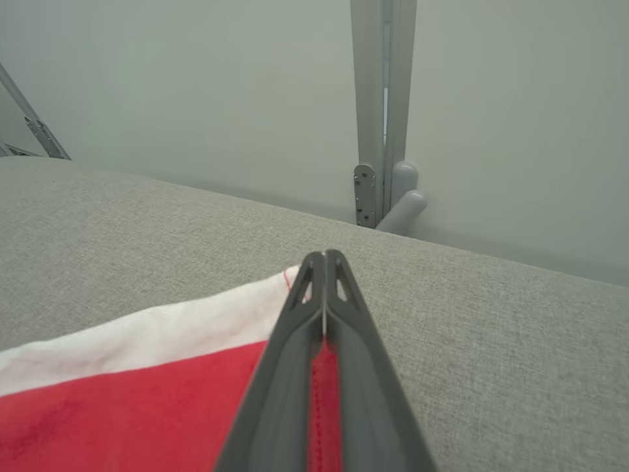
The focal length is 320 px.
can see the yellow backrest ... 0
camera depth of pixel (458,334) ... 18.0 centimeters
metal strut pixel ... (383,98)
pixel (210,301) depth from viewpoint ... 19.9 centimeters
